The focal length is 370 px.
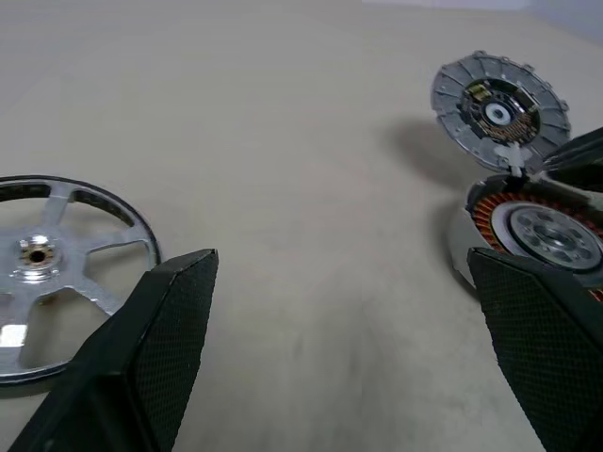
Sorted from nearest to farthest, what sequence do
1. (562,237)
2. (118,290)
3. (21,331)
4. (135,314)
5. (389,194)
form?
(135,314) < (21,331) < (118,290) < (562,237) < (389,194)

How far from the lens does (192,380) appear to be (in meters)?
0.08

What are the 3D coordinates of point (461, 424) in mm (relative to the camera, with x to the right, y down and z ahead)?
(58, 71, 132)

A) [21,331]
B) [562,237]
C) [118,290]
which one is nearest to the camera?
[21,331]

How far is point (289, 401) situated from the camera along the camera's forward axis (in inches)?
5.14

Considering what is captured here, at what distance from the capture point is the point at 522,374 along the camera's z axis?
0.252ft

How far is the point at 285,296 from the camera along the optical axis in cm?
16.2

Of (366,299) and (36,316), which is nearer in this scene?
(36,316)

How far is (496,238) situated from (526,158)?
2.74 inches

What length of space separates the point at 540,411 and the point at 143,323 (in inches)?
2.99

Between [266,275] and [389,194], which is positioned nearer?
[266,275]

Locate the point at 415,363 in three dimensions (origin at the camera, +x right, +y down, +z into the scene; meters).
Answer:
(0.046, 0.054, 0.148)

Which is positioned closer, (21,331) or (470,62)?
(21,331)

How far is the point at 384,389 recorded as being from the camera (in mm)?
139

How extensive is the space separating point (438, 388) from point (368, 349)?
0.03m

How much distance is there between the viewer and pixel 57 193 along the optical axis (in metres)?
0.15

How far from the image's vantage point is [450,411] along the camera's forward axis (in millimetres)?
136

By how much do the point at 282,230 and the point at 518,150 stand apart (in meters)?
0.15

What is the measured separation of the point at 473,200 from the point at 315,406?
0.13 m

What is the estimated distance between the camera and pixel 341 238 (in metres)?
0.19

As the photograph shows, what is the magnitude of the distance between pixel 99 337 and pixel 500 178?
0.21 metres

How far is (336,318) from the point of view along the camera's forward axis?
0.518 feet

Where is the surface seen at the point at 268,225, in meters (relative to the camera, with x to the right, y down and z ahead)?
(-0.016, -0.002, 0.190)
